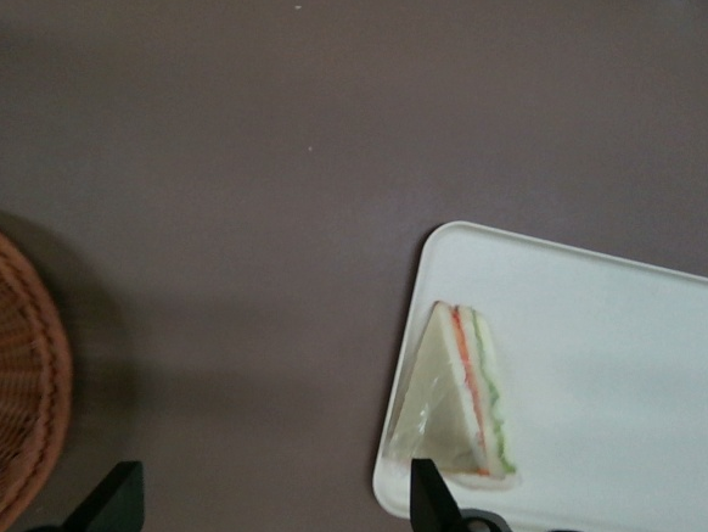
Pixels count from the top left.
### Report the depth value at the can. Use millimeters. If something is missing from the image, reply "can't see it".
can't see it

### What's the distance to the point at (327, 444) from the camera position? Use millimeters.
approx. 401 mm

### Please estimate how far the point at (202, 138) lies from the point at (370, 85). Use millimeters.
approx. 150 mm

### Find a sandwich and give the pixel. If something is missing from the image, reply "can't see it".
(462, 395)

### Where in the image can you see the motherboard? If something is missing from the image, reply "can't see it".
can't see it

